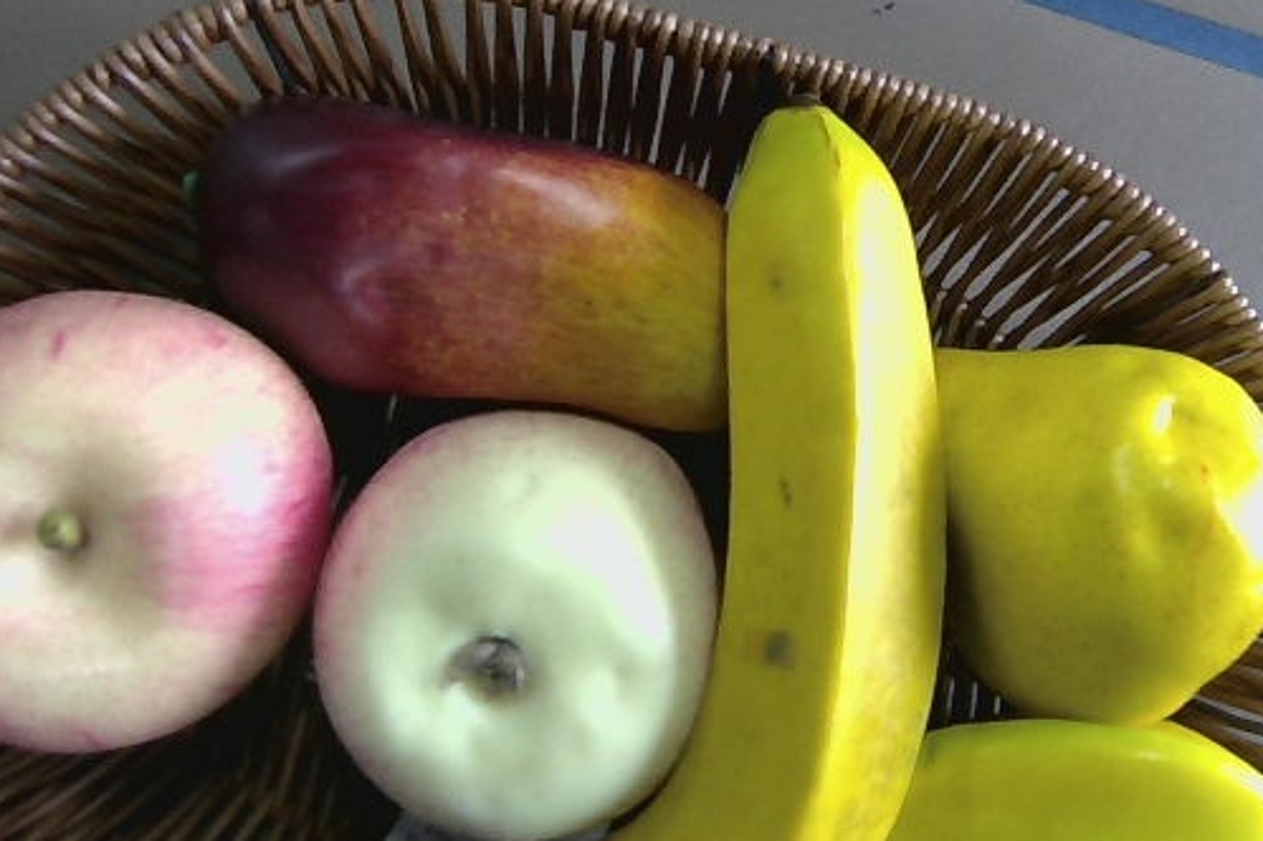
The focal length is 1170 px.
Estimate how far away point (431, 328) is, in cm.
22.1
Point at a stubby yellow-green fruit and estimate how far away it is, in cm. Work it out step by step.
Position in the image: (1122, 477)
Edge pixels: (1114, 344), (1127, 721)
Size in pixels = sqrt((1127 - 1114)**2 + (721 - 344)**2) = 377 px
True size ~ 6.9 cm
Depth = focal length * true size / size in pixels = 1170 * 6.9 / 377 = 21.4 cm
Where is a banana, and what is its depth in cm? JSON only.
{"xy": [783, 794], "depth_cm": 19.0}
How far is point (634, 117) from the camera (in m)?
0.259
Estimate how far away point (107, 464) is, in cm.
19.5
